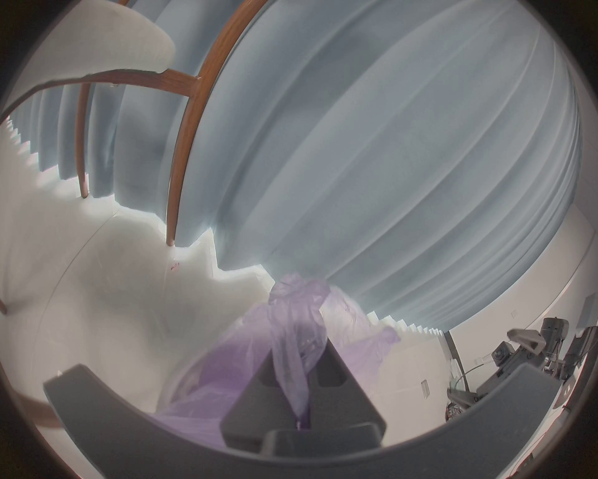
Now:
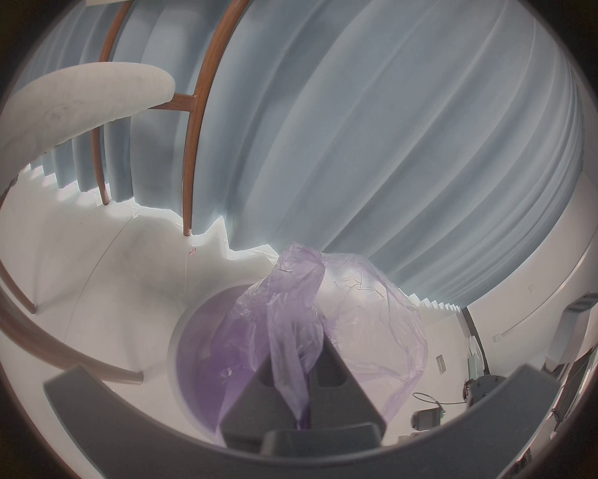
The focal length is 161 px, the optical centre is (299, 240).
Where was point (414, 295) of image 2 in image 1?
[402, 320]
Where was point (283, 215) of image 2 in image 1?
[282, 236]
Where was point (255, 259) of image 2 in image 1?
[245, 280]
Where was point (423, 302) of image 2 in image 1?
[410, 327]
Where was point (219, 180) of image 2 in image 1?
[214, 189]
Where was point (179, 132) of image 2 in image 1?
[174, 125]
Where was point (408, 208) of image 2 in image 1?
[416, 242]
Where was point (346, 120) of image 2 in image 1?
[369, 141]
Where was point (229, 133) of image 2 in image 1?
[234, 135]
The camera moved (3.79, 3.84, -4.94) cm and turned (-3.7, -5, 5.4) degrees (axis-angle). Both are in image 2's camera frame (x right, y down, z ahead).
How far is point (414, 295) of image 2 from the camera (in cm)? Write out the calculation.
Match in image 1: (402, 320)
Lens distortion: too large to triangulate
Depth ≈ 88.0 cm
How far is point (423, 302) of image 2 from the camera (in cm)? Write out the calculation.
Match in image 1: (410, 327)
Lens distortion: too large to triangulate
Depth ≈ 94.8 cm
